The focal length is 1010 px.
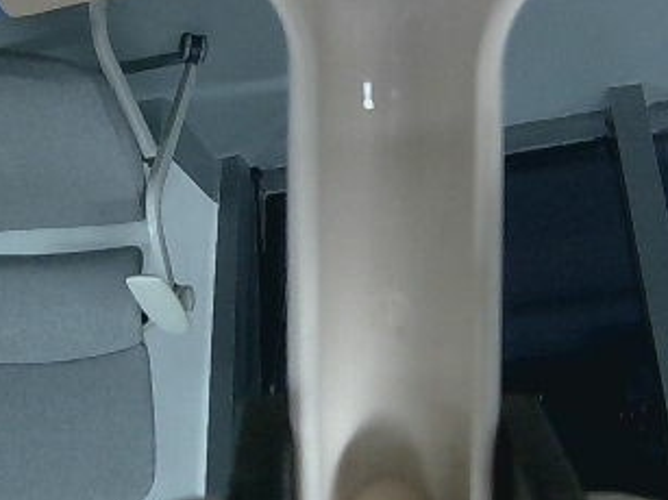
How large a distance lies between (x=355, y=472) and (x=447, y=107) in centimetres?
5.5

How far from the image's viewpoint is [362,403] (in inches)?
5.85

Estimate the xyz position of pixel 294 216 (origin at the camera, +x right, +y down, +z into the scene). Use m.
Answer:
(-0.006, -0.005, 0.152)

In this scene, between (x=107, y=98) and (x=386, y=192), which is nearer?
(x=386, y=192)

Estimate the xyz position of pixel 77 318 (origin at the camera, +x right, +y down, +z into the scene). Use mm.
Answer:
(-313, 83, 1224)

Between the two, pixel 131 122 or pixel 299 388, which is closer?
pixel 299 388

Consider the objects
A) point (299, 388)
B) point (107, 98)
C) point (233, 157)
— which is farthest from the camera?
point (233, 157)

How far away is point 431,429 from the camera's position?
148 millimetres

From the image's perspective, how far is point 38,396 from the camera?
125.0 cm

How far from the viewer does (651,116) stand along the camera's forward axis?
131.7 centimetres

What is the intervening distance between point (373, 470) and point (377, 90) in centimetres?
5.6

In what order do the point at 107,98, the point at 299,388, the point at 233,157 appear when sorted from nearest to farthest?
1. the point at 299,388
2. the point at 107,98
3. the point at 233,157

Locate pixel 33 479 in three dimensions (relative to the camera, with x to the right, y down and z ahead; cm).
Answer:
(-36.9, 28.2, 123.7)

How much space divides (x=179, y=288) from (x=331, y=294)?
1070mm

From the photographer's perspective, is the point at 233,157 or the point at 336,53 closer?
the point at 336,53

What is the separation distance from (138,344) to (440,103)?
1.133 m

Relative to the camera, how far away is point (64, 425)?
1.240m

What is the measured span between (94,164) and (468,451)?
1055 mm

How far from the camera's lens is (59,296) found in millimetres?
1227

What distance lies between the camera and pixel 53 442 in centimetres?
123.9

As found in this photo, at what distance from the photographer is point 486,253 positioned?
0.484 feet

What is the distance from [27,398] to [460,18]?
119.4 centimetres

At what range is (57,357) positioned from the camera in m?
1.246
